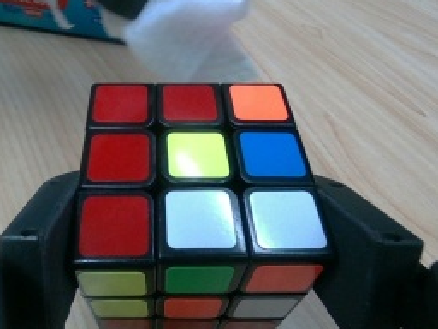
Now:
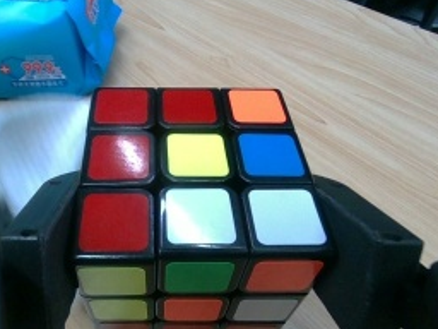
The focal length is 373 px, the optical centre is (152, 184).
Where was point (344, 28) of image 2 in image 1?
out of view
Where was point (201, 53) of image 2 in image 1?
[292, 20]
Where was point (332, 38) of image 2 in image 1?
out of view
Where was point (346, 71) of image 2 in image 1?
out of view
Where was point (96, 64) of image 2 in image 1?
hidden
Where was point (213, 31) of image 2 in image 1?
out of view
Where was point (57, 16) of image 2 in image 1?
out of view
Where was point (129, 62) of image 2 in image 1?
hidden
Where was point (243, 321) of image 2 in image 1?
on the gripper
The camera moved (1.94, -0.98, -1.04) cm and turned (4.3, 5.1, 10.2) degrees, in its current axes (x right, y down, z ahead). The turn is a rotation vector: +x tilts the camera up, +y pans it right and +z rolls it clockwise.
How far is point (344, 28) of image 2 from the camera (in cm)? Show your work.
In image 1: out of view, so can't triangulate
Estimated depth ≈ 34.8 cm
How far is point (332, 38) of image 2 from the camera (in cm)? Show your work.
In image 1: out of view, so can't triangulate
Estimated depth ≈ 33.5 cm
